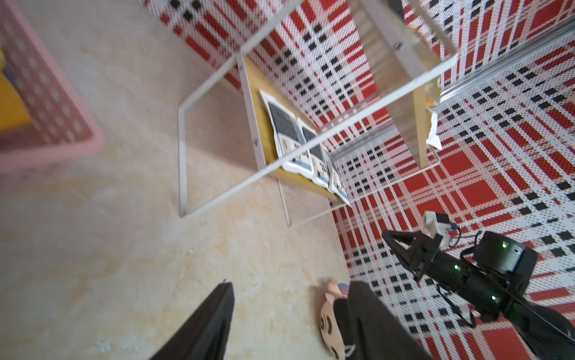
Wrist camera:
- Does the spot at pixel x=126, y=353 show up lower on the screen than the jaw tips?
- yes
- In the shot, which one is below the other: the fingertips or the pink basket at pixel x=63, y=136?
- the fingertips
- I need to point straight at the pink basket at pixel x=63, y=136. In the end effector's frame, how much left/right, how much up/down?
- 21.2 cm left and 3.5 cm up
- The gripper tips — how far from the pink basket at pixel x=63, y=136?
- 24.7 cm
